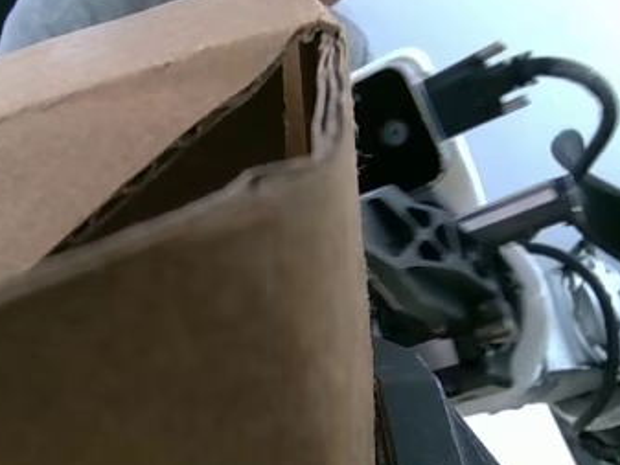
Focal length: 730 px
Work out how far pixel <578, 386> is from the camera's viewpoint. 309 mm
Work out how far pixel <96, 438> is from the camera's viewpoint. 49 mm
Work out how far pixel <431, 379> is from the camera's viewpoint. 76 mm
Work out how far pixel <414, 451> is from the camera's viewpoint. 67 mm
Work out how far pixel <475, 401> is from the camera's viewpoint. 237 mm
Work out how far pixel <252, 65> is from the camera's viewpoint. 68 mm
